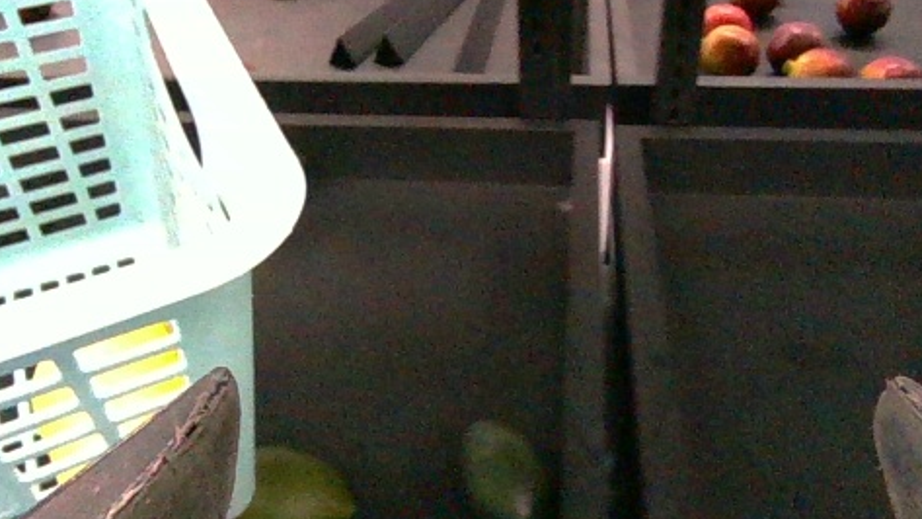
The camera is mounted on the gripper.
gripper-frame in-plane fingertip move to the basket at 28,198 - 26.2 centimeters left; 12.5 centimeters down
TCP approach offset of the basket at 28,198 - 29.3 centimeters
